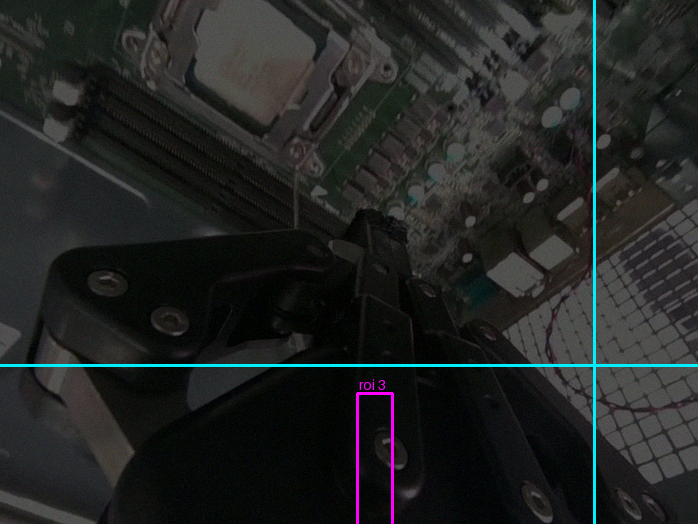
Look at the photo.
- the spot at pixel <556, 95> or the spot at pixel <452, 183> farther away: spot at pixel <452, 183>
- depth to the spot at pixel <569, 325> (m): 0.181
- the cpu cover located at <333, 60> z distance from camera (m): 0.175
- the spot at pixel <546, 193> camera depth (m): 0.206
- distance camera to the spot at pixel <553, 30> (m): 0.156
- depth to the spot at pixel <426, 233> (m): 0.227
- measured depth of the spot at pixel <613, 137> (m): 0.187
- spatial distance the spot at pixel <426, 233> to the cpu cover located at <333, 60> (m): 0.097
